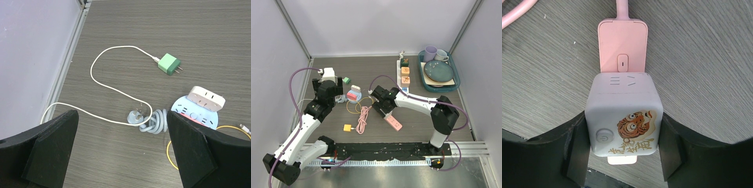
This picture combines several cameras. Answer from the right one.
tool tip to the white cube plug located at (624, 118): 4 cm
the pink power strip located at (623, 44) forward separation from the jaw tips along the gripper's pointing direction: 4 cm
